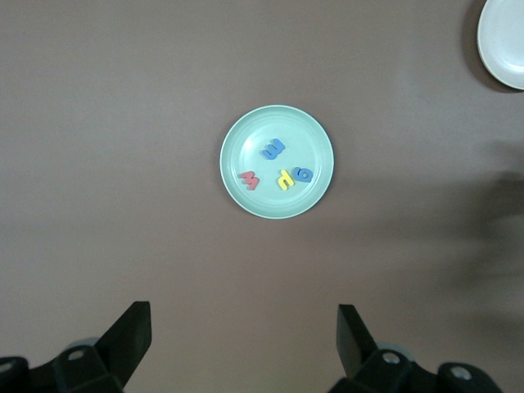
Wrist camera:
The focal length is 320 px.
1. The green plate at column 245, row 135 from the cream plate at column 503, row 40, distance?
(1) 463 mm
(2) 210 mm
1
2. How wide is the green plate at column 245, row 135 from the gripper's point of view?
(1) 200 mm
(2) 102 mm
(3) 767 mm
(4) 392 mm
1
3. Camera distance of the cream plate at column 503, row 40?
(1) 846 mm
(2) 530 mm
2
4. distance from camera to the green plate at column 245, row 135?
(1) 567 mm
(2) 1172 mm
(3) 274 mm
1
